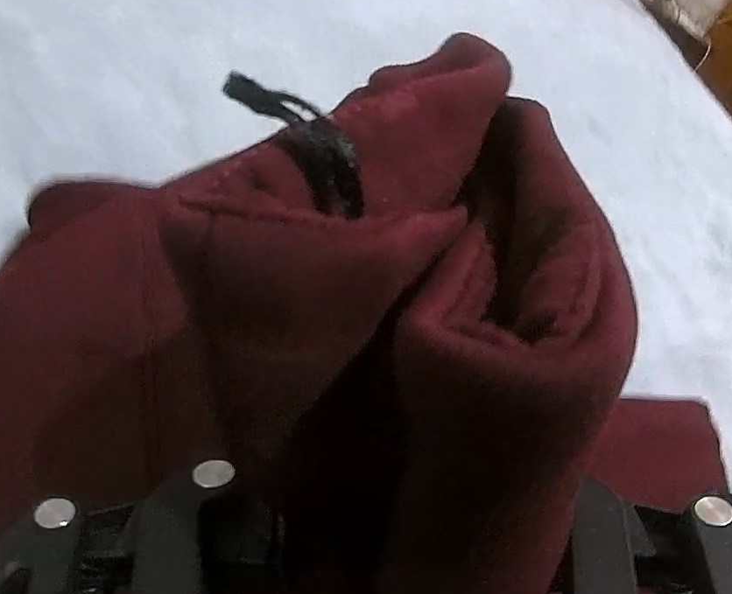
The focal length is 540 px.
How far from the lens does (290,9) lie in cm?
46.9

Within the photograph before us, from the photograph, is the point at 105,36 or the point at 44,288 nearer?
the point at 44,288

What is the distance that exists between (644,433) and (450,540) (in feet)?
0.897

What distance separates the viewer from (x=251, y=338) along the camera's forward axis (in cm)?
6.3

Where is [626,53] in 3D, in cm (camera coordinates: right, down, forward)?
(48.0, -43.6, 83.7)

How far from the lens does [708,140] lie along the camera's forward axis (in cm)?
74.0

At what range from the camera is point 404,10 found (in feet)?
1.876

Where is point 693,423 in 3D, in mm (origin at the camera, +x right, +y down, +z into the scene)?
(222, 93, 316)

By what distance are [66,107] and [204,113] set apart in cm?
9.3

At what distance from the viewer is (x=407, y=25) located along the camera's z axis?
21.59 inches

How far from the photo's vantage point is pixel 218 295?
0.061 m

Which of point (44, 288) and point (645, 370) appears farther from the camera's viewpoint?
point (645, 370)

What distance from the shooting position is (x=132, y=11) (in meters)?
0.368

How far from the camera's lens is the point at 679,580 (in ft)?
0.197

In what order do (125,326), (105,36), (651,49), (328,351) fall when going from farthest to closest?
(651,49)
(105,36)
(125,326)
(328,351)

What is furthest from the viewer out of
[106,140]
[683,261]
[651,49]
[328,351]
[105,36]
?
[651,49]

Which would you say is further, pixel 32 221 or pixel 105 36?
pixel 105 36

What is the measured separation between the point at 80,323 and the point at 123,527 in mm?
149

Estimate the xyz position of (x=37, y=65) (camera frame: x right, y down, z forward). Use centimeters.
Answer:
(-22.3, -14.8, 28.9)

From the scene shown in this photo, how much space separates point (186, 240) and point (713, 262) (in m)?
0.572

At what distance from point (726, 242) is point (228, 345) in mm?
636

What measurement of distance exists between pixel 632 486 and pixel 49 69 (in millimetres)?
432

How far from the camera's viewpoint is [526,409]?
0.052m
